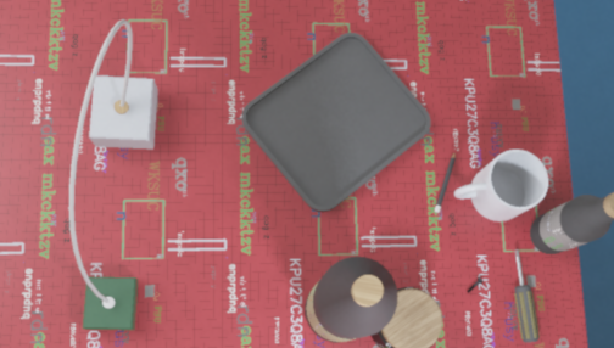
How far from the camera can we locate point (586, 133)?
2.163m

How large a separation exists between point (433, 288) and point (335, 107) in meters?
0.296

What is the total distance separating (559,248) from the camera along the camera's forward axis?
1053 millimetres

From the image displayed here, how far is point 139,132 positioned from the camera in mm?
1059

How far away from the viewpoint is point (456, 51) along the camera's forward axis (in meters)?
1.170

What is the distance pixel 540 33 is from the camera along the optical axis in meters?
1.186

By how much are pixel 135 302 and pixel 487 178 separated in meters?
0.498

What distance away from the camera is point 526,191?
1.110 metres

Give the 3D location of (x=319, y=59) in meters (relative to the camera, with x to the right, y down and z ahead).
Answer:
(0.019, -0.170, 1.149)

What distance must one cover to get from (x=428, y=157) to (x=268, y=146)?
232 mm

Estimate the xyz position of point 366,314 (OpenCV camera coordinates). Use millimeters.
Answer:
(61, 145, 797)

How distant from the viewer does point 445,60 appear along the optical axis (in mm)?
1165

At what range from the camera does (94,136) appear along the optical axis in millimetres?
1055

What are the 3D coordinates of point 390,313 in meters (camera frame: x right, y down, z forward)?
(0.090, 0.150, 0.829)

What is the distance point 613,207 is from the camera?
0.886 m

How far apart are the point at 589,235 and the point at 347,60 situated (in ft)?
1.407
